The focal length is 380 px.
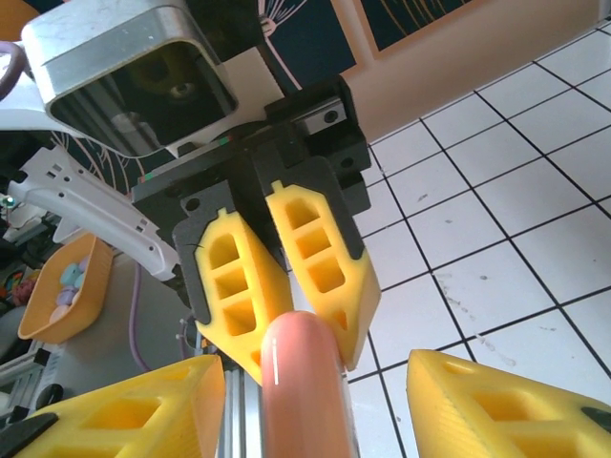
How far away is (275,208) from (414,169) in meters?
0.513

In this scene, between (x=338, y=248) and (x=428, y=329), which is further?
(x=428, y=329)

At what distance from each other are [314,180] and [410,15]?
629mm

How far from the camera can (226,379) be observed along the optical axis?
0.524 metres

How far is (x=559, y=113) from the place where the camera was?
53.4 cm

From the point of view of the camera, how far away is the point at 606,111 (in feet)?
1.640

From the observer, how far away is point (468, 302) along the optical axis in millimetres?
432

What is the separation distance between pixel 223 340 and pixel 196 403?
0.049 metres

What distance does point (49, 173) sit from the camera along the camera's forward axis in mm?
389

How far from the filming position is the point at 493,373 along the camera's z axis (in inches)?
2.93

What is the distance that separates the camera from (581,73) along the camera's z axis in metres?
0.559

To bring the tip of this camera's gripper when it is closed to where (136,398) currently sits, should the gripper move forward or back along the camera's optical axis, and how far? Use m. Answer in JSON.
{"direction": "back", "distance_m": 0.023}

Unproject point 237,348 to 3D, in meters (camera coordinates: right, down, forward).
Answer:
(-0.022, 0.038, 0.122)

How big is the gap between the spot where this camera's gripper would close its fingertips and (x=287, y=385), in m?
0.008

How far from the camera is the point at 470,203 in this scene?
1.682 ft

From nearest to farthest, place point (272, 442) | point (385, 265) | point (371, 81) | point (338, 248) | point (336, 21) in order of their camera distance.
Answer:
point (272, 442) → point (338, 248) → point (385, 265) → point (336, 21) → point (371, 81)

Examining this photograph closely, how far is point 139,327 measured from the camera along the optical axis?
678 millimetres

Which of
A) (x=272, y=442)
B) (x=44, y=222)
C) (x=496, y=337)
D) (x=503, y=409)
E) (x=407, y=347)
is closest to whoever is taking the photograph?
(x=503, y=409)

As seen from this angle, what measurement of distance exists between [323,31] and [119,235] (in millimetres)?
461

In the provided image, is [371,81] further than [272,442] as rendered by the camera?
Yes

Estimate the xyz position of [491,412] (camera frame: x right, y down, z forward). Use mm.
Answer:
(35, 34, 70)

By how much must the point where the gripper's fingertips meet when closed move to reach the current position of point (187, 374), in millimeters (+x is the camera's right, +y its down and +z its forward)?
(-27, -5, -15)

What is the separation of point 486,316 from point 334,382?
372 millimetres

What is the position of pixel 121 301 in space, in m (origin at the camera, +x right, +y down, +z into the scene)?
(-0.368, 0.136, 0.751)

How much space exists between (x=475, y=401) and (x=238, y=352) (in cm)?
7.7

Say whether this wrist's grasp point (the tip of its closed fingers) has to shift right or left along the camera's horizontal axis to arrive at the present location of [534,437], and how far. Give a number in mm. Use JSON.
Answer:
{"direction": "right", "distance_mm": 32}

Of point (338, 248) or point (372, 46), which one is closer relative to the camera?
point (338, 248)
